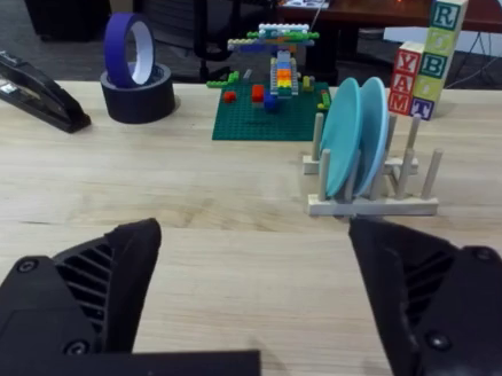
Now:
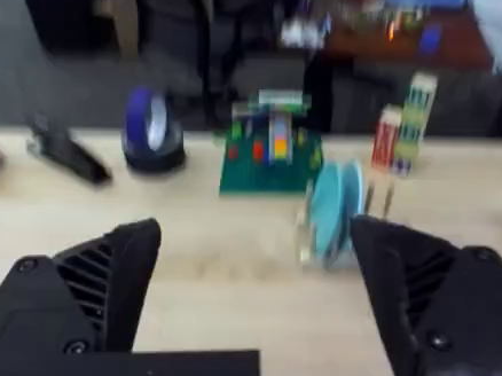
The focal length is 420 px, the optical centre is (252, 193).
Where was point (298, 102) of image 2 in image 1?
[304, 31]
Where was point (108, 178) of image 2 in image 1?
[86, 122]
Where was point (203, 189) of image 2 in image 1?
[194, 134]
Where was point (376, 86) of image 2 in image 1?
[378, 69]
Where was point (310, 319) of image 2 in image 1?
[320, 269]
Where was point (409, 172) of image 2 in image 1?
[431, 114]
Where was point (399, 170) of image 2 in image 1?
[420, 110]
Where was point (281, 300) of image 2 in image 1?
[285, 249]
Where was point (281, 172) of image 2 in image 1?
[284, 116]
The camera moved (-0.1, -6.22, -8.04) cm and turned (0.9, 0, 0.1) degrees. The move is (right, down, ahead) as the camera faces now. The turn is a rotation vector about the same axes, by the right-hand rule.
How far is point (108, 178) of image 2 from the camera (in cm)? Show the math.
Match in image 1: (86, 122)
Lens distortion: small
Corrected for the turn = (86, 122) rotated by (-0.9, 0, -0.1) degrees = (86, 129)
Shift in y = 129 − 178 = -49 px
Pixels from centre = 129 − 193 = -64 px
Depth = (focal length × move down − pixels from centre × move ahead) / shift = (420 × (-6.22) − (-64) × (-8.04)) / (-49) = (-2612.4 − 514.56) / (-49) = -3126.96 / (-49) = 63.8 cm
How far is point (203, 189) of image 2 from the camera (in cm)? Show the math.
Match in image 1: (194, 134)
Lens distortion: small
Corrected for the turn = (194, 134) rotated by (-0.9, 0, -0.1) degrees = (194, 141)
Shift in y = 141 − 189 = -48 px
Pixels from centre = 141 − 193 = -52 px
Depth = (focal length × move down − pixels from centre × move ahead) / shift = (420 × (-6.22) − (-52) × (-8.04)) / (-48) = (-2612.4 − 418.08) / (-48) = -3030.48 / (-48) = 63.1 cm
